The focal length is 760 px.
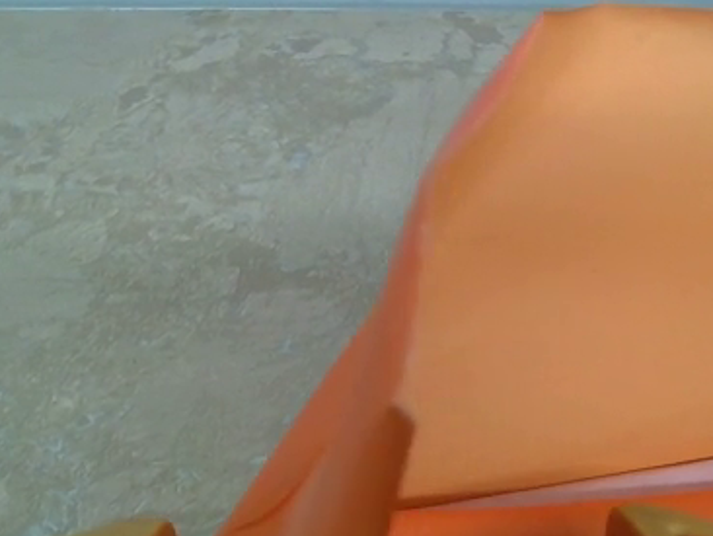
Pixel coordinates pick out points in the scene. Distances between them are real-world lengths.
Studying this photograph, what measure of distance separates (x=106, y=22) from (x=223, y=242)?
0.199 meters

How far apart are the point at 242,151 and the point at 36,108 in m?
0.108

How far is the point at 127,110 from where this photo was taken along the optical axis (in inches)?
15.73

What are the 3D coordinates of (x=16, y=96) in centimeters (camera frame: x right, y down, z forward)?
(-17.5, -8.8, 39.5)

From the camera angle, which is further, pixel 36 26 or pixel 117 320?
pixel 36 26

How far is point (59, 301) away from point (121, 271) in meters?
0.028

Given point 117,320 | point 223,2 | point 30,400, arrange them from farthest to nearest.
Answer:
point 223,2
point 117,320
point 30,400

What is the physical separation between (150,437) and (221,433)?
0.080 feet

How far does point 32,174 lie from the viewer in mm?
356

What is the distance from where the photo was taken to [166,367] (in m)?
0.291

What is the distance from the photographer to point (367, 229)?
0.359 metres

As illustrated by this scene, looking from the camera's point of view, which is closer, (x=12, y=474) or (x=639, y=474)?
(x=639, y=474)

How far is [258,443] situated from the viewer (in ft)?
0.895

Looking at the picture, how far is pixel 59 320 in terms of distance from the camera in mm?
299

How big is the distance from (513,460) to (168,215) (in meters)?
0.273

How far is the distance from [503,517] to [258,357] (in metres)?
0.209

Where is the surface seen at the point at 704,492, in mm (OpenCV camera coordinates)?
(49, 32, 105)

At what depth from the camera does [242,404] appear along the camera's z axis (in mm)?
284

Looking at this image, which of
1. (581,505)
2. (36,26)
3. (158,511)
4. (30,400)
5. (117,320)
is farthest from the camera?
(36,26)

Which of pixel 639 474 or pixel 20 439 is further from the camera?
pixel 20 439

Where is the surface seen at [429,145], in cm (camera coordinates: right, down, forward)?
(4.0, -6.7, 41.2)

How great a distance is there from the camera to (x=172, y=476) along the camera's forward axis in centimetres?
26.0

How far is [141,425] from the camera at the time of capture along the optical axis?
27.2 cm
